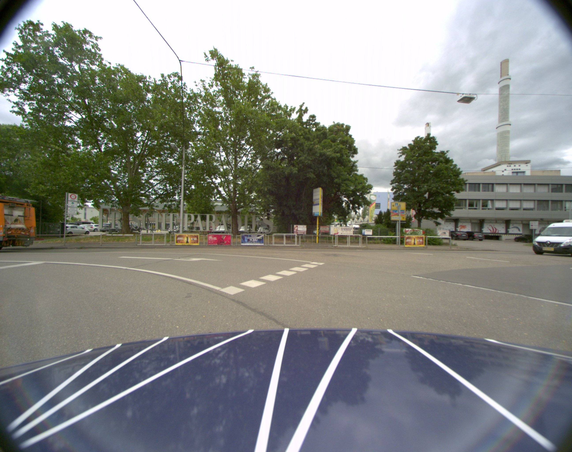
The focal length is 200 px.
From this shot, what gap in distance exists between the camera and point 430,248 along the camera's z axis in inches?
679

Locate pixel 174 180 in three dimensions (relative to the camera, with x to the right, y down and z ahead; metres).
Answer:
(-13.44, -5.69, 23.95)

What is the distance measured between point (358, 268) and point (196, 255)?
8.18 meters

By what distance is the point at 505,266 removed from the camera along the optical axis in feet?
28.9

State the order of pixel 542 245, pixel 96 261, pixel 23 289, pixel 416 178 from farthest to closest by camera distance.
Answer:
pixel 416 178
pixel 542 245
pixel 96 261
pixel 23 289

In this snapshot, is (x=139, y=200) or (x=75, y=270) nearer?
(x=75, y=270)

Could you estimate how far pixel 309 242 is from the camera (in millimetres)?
18977

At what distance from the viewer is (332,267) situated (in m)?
8.01

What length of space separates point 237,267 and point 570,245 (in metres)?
21.4

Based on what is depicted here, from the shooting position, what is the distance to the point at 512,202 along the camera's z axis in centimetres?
3870

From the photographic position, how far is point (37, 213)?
43.4 feet

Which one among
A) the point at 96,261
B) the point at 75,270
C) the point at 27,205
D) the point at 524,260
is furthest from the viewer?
the point at 27,205

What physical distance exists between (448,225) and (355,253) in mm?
41053

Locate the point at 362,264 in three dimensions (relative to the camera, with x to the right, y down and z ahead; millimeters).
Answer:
(3234, 1570, 8592)

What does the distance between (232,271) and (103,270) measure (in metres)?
4.55

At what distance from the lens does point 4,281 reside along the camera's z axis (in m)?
5.74

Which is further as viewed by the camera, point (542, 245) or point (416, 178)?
point (416, 178)

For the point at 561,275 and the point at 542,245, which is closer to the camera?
the point at 561,275

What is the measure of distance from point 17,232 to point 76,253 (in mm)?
3496

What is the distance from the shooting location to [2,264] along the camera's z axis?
8.12 metres

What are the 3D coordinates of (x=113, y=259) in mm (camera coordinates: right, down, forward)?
(-8129, 1474, 9391)

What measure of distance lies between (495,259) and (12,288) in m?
19.5

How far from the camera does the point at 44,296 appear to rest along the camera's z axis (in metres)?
4.63
